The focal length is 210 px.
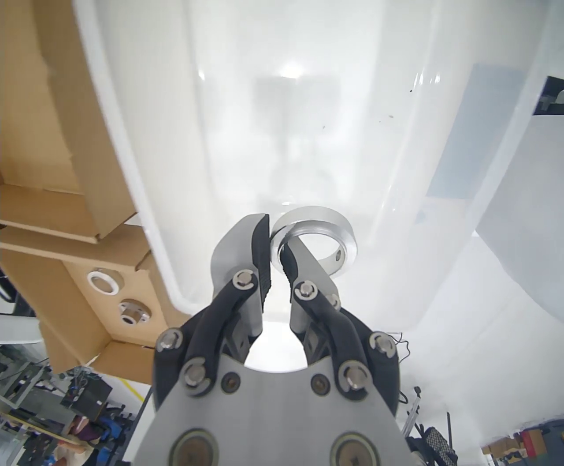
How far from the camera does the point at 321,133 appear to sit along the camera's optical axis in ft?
0.588

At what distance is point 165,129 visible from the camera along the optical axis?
0.624 feet

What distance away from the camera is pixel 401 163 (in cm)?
18.4

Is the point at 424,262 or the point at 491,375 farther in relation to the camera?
the point at 491,375

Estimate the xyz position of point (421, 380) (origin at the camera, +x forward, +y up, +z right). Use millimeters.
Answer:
(1800, -1303, 1327)

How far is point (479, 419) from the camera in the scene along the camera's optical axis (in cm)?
202.8

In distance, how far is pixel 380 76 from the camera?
15.2 centimetres

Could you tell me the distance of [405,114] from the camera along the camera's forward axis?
16.4cm

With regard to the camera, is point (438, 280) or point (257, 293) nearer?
point (257, 293)

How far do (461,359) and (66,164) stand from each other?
8.028ft

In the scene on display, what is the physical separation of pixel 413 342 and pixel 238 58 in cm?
192.1

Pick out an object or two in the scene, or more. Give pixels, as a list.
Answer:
- metal ring (348,238)

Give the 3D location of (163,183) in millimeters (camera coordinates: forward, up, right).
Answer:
(222, 55, -118)

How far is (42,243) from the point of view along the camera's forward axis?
0.213 m

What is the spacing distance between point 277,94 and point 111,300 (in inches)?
16.09

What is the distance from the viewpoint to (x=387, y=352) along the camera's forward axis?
70mm

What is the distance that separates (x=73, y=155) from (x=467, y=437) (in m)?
4.106

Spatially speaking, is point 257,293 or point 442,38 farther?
point 442,38
